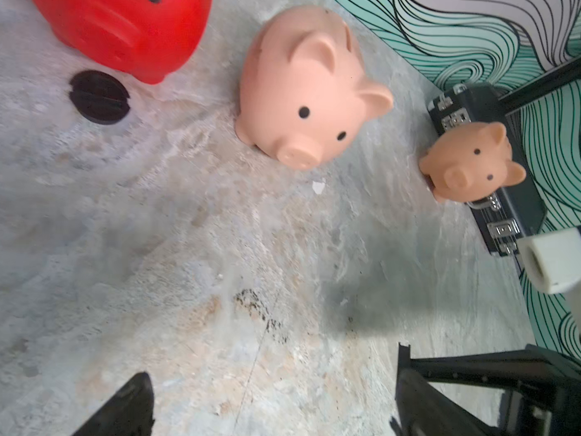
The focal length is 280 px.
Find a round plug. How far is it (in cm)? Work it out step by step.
Position in the image: (100, 96)
Endpoints: (81, 114), (116, 79)
Size in the image = sqrt((116 - 81)^2 + (114 - 79)^2) = 49 px
Actual size ≈ 3.4 cm
Depth = focal length * actual size / size in the image = 280 * 3.4 / 49 = 19.4 cm
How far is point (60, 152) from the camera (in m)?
0.174
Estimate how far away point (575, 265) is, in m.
0.145
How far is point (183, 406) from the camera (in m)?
0.175
